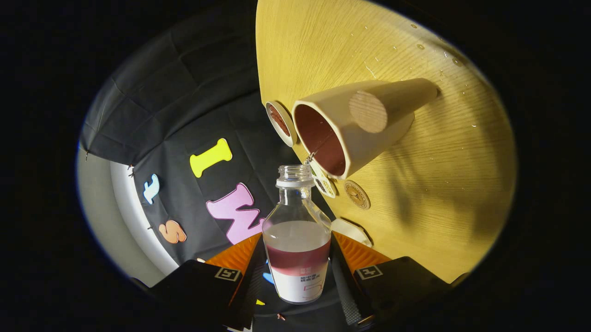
1. From where the camera sits, does the round brown coaster @ (356, 194) lie nearer than the point at (414, 150)? Return JSON.
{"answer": false}
2. Compute the norm of the vector from the round brown coaster @ (356, 194) to the point at (349, 236). Report lengths in centimeters. Return JSON.
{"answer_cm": 17.3}
3. Please compute the straight-line distance between the point at (392, 246) and the point at (294, 242). Report lengths in centimeters. Return JSON.
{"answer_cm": 39.9}
4. how far between the point at (239, 269) and the point at (277, 217)
Report lengths in centimeters. Return JSON.
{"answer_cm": 5.8}
5. How far into the scene is the point at (294, 242), counting from the camera, in centimeters? Return JSON.
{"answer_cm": 10.3}
6. Which of the two, the point at (401, 156) or the point at (392, 246), is further from the camera? Return JSON.
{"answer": "point at (392, 246)"}
